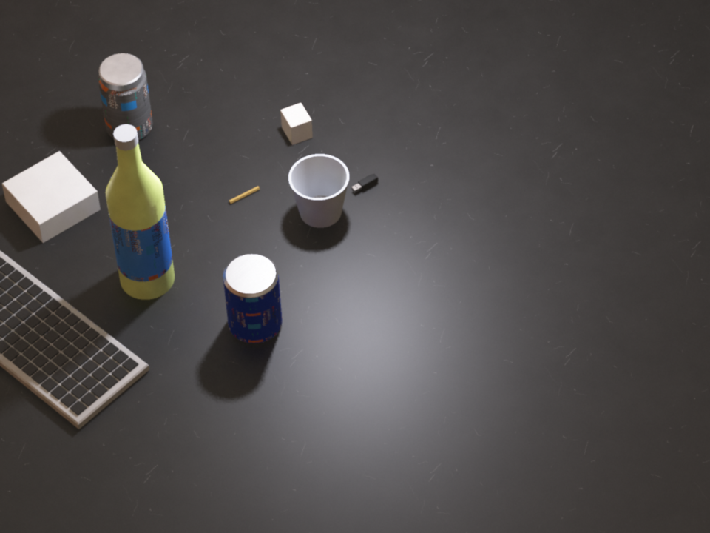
Q: Camera distance of the can at (253, 298)? A rough figure will do. Spell it out.
A: ten feet
Q: Give me the depth of the block at (296, 123). A rough figure will do. Spell it out.
A: eleven feet
Q: The bottle at (138, 222) — depth? A rough figure will do. Spell it out.
A: ten feet
Q: How far from the camera would you say pixel (251, 317) is? A rough figure will do. Spell it out.
A: ten feet
Q: Please tell me the depth of the box at (51, 196) as seen from the camera. A rough figure will do. Spell it out.
A: ten feet
Q: Tell me the distance between the camera and pixel (24, 371). A rough figure will do. Spell it out.
A: ten feet
Q: Find the depth of pixel (378, 129). A rough figure will do. Spell it out.
A: eleven feet
